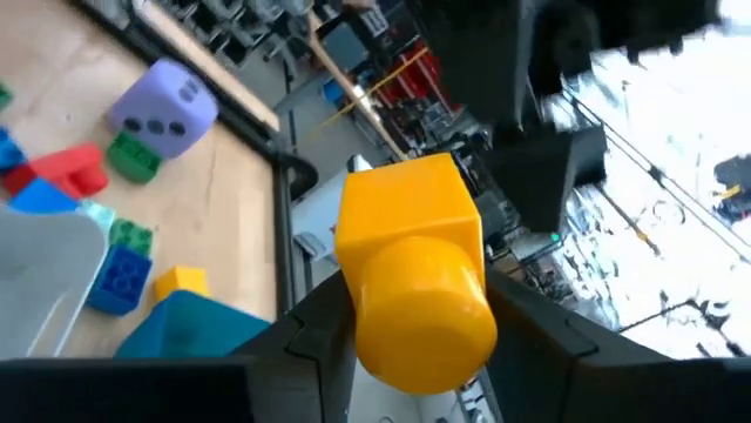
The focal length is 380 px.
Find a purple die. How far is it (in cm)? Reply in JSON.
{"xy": [166, 111], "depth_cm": 39.1}
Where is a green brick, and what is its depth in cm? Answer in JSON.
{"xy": [134, 160], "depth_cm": 38.0}
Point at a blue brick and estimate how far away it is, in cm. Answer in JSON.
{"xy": [115, 293], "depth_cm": 29.1}
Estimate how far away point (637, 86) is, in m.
3.768
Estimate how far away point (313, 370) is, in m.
0.056
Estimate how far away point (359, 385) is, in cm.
206.5
